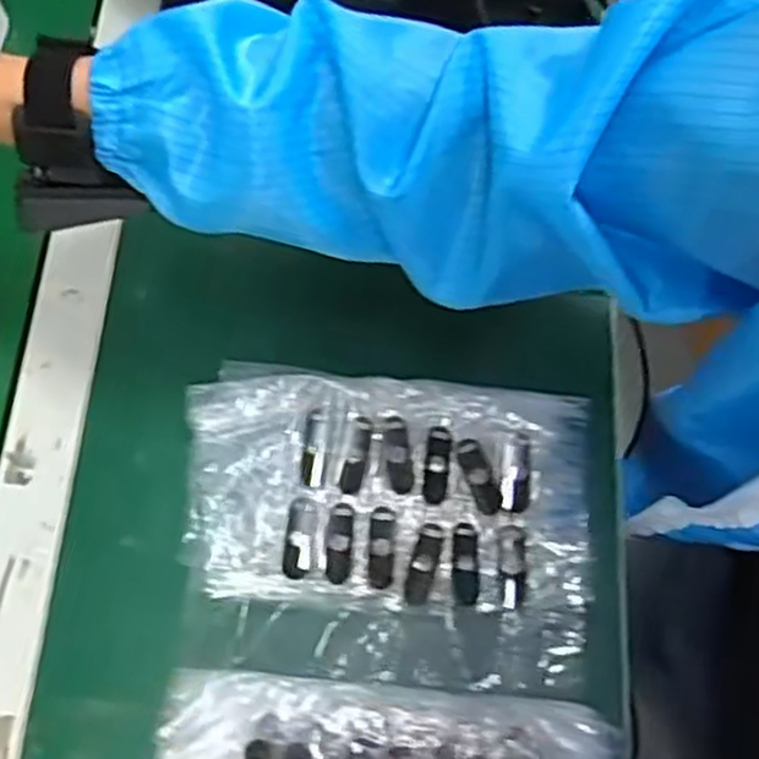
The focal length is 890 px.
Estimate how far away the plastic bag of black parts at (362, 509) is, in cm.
46.3
